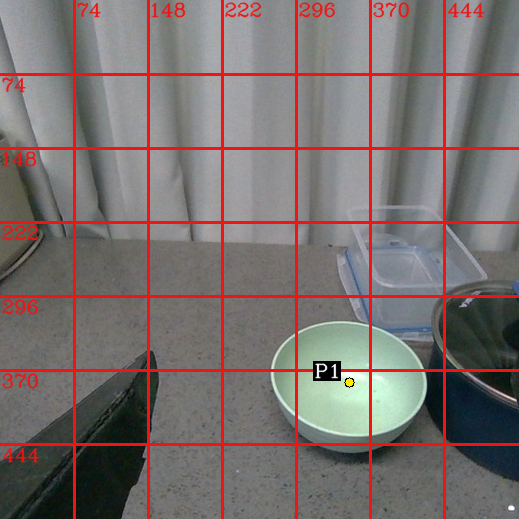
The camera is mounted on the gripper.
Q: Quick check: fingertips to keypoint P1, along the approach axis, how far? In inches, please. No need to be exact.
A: 10 inches
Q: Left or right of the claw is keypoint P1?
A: right
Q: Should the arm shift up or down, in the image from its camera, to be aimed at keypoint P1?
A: down
